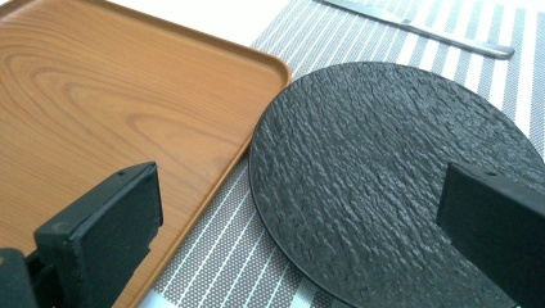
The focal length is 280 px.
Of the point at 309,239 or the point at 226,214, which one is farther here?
the point at 226,214

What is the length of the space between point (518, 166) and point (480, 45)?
0.538 ft

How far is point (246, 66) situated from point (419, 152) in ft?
0.595

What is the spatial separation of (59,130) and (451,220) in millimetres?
298

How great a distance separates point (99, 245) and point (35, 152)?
0.241 metres

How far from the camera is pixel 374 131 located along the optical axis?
0.226 meters

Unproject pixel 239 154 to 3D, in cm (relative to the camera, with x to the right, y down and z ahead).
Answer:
(-2.5, 0.1, 22.0)

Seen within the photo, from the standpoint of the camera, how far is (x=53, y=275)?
5.4 cm

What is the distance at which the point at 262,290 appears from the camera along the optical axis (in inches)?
7.03

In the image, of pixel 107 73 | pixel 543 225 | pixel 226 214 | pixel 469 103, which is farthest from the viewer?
pixel 107 73

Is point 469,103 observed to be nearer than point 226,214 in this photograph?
No

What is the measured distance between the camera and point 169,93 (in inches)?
10.61

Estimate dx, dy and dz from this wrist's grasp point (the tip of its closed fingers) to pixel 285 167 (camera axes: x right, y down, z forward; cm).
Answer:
(0.1, 0.4, 9.4)

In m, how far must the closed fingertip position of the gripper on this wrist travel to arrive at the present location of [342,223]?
0.092

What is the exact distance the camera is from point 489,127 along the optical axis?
0.217 metres

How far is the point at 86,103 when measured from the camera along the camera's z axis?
264 mm

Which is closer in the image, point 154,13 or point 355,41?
point 355,41

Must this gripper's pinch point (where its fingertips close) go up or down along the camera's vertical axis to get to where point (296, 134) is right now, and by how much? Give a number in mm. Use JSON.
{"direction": "up", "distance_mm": 22}

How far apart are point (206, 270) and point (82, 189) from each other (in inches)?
4.69

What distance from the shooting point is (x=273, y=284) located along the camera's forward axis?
0.180 metres

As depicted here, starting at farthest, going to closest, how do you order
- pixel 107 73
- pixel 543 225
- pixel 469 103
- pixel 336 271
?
pixel 107 73 > pixel 469 103 > pixel 336 271 > pixel 543 225

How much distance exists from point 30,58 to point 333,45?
33.1cm

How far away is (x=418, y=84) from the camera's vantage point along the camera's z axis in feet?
0.802

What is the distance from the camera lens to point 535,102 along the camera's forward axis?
256mm

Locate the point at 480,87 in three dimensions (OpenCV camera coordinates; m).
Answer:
(0.201, -0.064, 0.267)

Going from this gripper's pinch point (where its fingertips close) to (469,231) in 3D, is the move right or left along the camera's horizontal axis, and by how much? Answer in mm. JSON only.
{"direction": "right", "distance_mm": 49}

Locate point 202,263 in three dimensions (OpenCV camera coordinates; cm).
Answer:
(-4.7, 7.5, 18.8)
